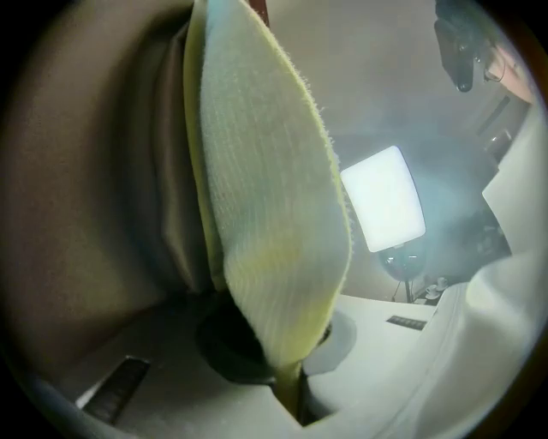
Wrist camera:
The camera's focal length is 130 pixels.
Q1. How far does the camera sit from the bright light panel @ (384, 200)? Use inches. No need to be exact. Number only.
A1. 18

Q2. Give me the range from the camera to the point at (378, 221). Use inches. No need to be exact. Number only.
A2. 19

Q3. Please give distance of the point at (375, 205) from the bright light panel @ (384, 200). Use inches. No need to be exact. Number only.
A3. 2

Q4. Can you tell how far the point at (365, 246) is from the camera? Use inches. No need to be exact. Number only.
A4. 22

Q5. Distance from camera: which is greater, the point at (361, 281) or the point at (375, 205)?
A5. point at (361, 281)

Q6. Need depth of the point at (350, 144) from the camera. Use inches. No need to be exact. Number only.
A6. 18

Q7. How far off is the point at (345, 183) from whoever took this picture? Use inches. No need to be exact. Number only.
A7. 21

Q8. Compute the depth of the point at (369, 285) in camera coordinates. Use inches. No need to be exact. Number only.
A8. 24

